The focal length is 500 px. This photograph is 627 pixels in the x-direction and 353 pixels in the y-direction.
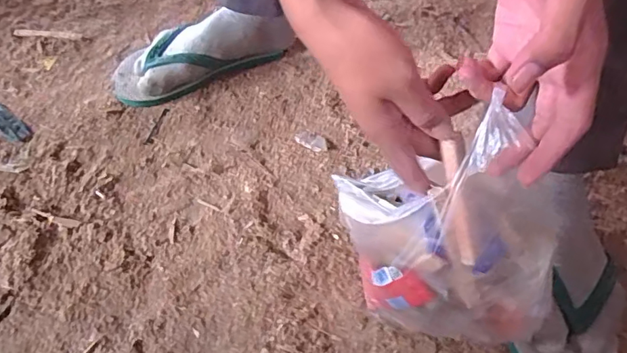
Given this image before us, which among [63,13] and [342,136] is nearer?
[342,136]

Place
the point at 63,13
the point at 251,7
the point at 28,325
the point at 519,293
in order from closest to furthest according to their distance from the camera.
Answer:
the point at 519,293
the point at 28,325
the point at 251,7
the point at 63,13

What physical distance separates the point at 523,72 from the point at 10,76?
719 millimetres

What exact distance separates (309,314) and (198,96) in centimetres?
37.2

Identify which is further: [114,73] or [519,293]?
[114,73]

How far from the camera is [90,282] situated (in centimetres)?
54.1

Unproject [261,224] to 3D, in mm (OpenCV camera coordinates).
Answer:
(-66, 59, 613)

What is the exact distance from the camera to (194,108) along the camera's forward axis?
72.1 cm

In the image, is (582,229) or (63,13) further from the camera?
(63,13)

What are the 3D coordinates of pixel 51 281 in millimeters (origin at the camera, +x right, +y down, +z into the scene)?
(-294, 117, 536)

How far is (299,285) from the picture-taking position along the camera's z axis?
22.23 inches

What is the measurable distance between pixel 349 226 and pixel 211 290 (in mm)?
182

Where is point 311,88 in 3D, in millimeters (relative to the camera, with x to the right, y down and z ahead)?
(-5, -136, 770)

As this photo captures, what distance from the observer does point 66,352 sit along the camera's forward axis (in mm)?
500

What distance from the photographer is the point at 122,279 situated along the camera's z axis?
0.55 meters

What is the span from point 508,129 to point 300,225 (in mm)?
314

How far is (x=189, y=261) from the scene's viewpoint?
22.59 inches

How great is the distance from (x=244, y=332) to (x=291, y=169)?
230mm

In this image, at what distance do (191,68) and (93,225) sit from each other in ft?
0.87

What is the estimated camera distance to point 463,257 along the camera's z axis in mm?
408

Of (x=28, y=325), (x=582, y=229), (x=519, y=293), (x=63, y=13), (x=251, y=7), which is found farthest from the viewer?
(x=63, y=13)

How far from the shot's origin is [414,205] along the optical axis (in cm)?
42.2

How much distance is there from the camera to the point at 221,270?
569mm
